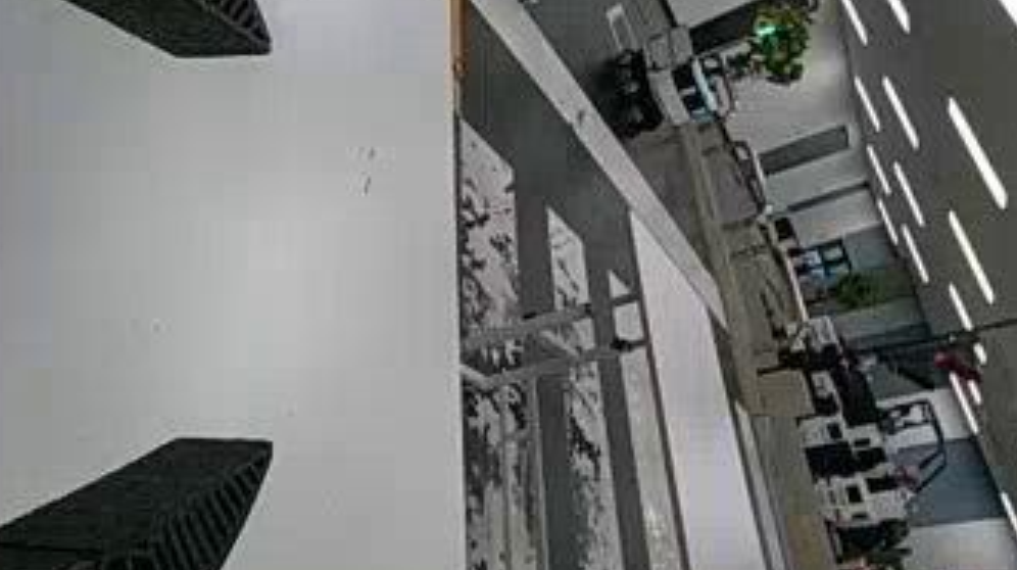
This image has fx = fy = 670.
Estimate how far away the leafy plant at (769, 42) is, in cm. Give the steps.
Physical span ≈ 87.8 cm
Edges: (765, 79), (775, 3)
Span in the image = √((775 − 765)² + (79 − 3)²) = 77 px
Depth = focal length × physical span / span in the image = 670 × 87.8 / 77 = 764.0 cm
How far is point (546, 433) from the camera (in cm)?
242.1
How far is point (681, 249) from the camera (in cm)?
574.8
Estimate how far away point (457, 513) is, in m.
0.558
